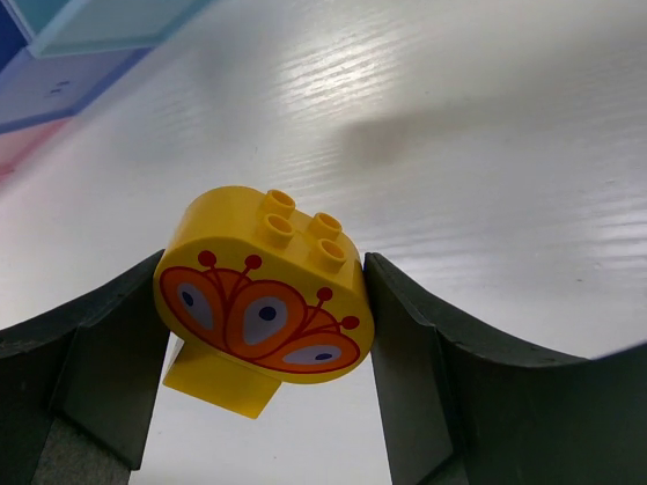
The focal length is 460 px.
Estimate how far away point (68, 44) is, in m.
0.17
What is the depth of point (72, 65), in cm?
19.3
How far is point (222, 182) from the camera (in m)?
0.24
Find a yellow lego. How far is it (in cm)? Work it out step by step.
Position in the image: (259, 283)
Opposite edges: (159, 311), (364, 288)
Size in pixels = √((364 − 159)² + (311 − 288)²) = 206 px
Physical size ≈ 5.5 cm
Distance from the camera = focal length × physical size / size in pixels = 460 × 5.5 / 206 = 12.3 cm
